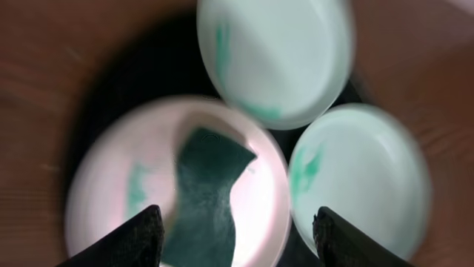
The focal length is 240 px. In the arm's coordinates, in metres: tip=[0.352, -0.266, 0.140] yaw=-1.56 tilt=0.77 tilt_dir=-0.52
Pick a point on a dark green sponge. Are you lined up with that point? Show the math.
Dark green sponge: pixel (215, 159)
Going straight down, the gripper lands at: (177, 198)
Error right in the picture ~ 0.028 m
Error up in the picture ~ 0.033 m
Picture right, in the arm's axes = (cos(yaw), sin(yaw)) = (cos(-1.56), sin(-1.56)) = (0.011, -1.000)
Picture up, in the arm's axes = (-sin(yaw), cos(yaw)) = (1.000, 0.011)
Move = error right * picture right + error up * picture up = 0.028 * (0.011, -1.000) + 0.033 * (1.000, 0.011) = (0.033, -0.028) m
Goal = tip + move = (0.352, -0.266) + (0.033, -0.028) = (0.385, -0.294) m
Length of the move = sqrt(0.033**2 + (-0.028)**2) = 0.043 m
Lined up (within 0.02 m)? 0.043 >= 0.02, so no
